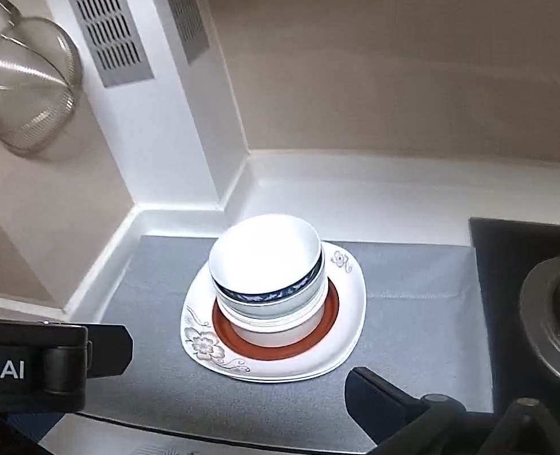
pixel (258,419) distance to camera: 41 centimeters
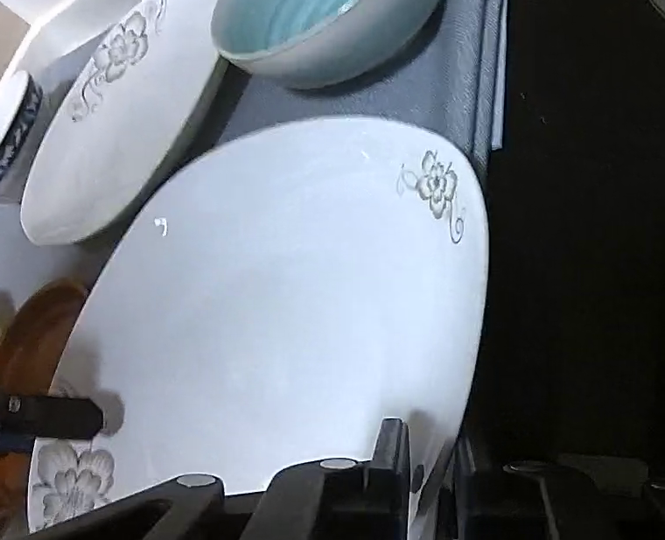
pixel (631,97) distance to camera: 19 centimeters
